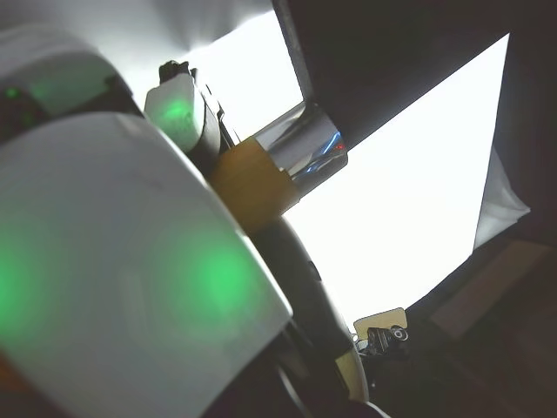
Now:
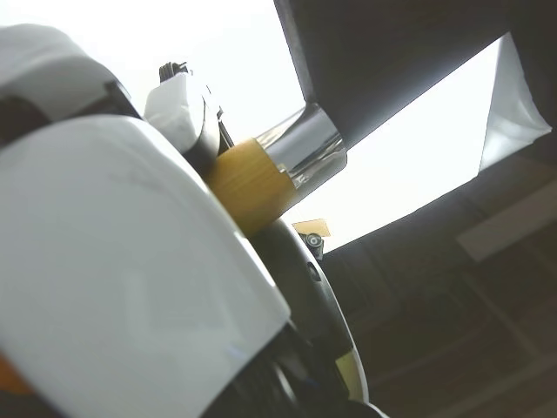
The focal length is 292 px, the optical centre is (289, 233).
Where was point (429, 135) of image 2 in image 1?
[442, 220]
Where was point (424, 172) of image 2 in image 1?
[436, 255]
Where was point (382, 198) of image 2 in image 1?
[403, 282]
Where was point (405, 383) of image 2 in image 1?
out of view
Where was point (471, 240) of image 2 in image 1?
[445, 318]
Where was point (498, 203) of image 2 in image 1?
[458, 279]
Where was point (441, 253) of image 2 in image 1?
[419, 335]
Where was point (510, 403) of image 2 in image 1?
out of view
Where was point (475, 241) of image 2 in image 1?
[449, 318]
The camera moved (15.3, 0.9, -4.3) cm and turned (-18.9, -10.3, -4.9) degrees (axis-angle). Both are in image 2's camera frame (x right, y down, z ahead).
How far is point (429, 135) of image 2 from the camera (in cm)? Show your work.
Same point in image 1: (442, 220)
Lens distortion: small
Without the rotation = (442, 220) rotated by (18.9, 10.3, 4.9) degrees = (537, 129)
Shift in x = 537 − 429 = 108 px
Pixels from centre = 537 − 289 = 248 px
Depth = (focal length × move right − pixels from centre × move ahead) / shift = (292 × 15.3 − 248 × (-4.3)) / 108 = (4467.6 − (-1066.4)) / 108 = 5534 / 108 = 51.2 cm
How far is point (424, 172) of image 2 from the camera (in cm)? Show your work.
Same point in image 1: (436, 255)
Lens distortion: small
Without the rotation = (436, 255) rotated by (18.9, 10.3, 4.9) degrees = (516, 171)
Shift in x = 516 − 424 = 92 px
Pixels from centre = 516 − 289 = 227 px
Depth = (focal length × move right − pixels from centre × move ahead) / shift = (292 × 15.3 − 227 × (-4.3)) / 92 = (4467.6 − (-976.1)) / 92 = 5443.7 / 92 = 59.2 cm
